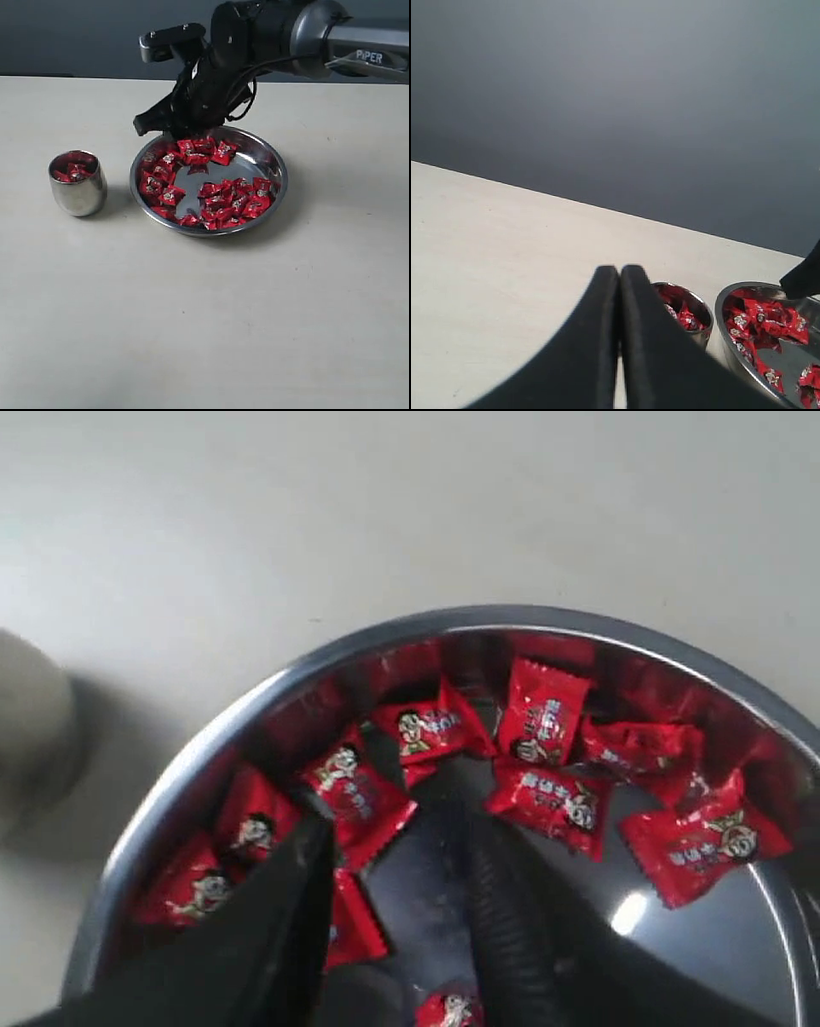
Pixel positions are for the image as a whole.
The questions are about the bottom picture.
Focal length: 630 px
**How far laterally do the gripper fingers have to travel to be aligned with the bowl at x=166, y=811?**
The arm's lateral step to align the jaws with the bowl at x=166, y=811 is 6.6 cm left.

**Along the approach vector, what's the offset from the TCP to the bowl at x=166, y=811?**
Along the gripper's pointing direction, the bowl at x=166, y=811 lies ahead of the fingertips by 5.3 cm.

